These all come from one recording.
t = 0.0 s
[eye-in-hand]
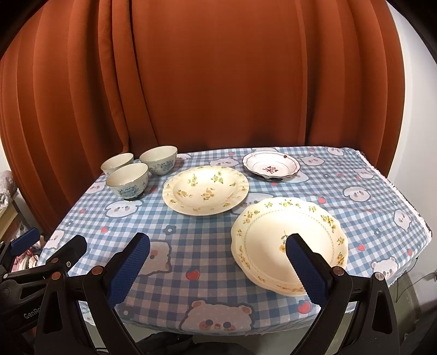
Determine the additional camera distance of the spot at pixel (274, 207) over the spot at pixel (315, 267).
26.1cm
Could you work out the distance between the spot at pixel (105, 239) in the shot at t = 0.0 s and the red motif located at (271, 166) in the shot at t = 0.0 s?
50.5cm
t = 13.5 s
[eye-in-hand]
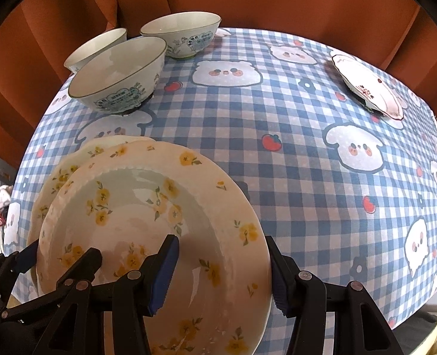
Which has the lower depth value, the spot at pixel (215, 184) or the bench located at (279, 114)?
The spot at pixel (215, 184)
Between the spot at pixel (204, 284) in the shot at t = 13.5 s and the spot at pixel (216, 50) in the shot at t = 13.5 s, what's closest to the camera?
The spot at pixel (204, 284) in the shot at t = 13.5 s
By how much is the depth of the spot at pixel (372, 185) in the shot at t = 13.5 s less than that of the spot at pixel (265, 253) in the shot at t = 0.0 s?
8.9cm
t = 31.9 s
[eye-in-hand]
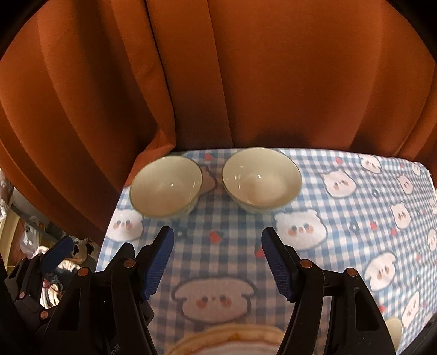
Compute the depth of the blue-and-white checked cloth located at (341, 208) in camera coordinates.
27.3cm
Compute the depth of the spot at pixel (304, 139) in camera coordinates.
36.1cm
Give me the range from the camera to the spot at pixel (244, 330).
14.5cm
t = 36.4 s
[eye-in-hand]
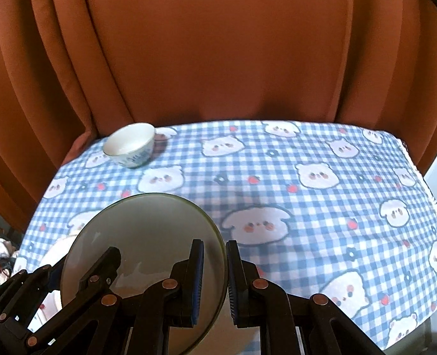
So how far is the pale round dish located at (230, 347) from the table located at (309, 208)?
26.6cm
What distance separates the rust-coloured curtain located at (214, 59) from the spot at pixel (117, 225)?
42.7cm
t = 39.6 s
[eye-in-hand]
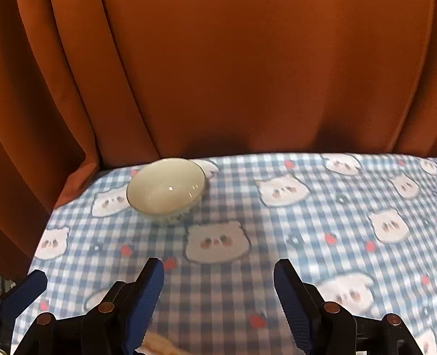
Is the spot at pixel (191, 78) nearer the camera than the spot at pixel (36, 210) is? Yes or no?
Yes
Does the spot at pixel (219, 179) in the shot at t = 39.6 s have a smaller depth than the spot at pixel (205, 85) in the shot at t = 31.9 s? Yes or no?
No
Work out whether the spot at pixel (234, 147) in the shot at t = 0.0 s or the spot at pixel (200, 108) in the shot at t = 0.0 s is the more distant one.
The spot at pixel (234, 147) in the shot at t = 0.0 s
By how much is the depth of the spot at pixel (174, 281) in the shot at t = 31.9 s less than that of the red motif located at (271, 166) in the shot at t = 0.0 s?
28.6cm
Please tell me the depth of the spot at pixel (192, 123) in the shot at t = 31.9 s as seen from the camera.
32.3cm
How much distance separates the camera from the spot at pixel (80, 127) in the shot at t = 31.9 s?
25.8cm
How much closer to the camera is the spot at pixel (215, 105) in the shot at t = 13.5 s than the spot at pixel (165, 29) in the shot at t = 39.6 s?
7.9cm
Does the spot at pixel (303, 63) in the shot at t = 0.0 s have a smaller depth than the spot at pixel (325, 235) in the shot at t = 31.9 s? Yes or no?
No
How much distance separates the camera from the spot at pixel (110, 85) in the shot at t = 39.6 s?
33.0cm
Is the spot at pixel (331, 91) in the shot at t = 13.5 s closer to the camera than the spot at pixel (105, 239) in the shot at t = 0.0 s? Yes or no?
Yes
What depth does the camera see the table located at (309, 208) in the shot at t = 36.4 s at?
32.8cm
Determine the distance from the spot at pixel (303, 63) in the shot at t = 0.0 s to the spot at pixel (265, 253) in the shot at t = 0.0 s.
61.8cm
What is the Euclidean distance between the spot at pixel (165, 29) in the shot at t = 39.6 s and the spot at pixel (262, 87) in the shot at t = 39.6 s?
19.8cm
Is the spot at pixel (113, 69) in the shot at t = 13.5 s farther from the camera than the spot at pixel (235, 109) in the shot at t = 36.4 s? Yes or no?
No
